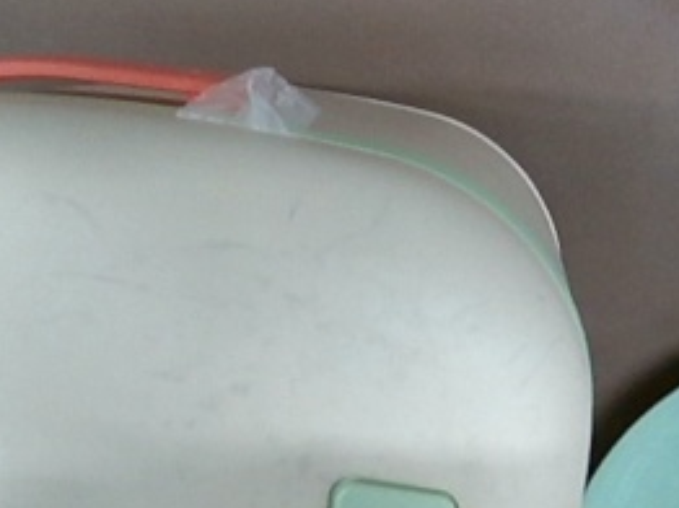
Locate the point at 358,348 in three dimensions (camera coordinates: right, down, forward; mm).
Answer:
(4, 18, 190)

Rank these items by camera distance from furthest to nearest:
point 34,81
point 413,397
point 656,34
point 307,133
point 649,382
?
point 649,382 → point 656,34 → point 34,81 → point 307,133 → point 413,397

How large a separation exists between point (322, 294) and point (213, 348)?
0.024m

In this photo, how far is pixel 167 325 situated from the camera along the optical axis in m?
0.195

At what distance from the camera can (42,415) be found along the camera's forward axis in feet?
0.665

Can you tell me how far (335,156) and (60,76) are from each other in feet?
0.232

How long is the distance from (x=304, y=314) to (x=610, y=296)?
20.4 cm

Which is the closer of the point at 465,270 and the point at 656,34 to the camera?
the point at 465,270

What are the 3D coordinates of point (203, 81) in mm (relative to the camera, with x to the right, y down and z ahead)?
(-30, -38, 227)

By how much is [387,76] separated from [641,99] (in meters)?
0.090

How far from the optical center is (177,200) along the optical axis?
0.197 m

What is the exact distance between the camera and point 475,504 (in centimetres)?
19.4

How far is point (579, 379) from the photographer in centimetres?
19.9

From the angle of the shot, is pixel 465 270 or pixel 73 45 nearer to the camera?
pixel 465 270

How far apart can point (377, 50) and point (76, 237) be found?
0.621ft

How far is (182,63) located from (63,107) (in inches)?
6.50

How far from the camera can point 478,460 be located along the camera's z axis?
192mm

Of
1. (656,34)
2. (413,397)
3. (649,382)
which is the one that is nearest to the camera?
(413,397)

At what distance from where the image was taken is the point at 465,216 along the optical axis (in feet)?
0.653

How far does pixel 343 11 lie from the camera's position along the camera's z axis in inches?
14.19

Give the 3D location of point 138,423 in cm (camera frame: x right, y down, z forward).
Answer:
(-3.9, 3.4, 19.9)

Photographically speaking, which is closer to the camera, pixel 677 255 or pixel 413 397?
pixel 413 397

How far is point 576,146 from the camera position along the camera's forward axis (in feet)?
1.164
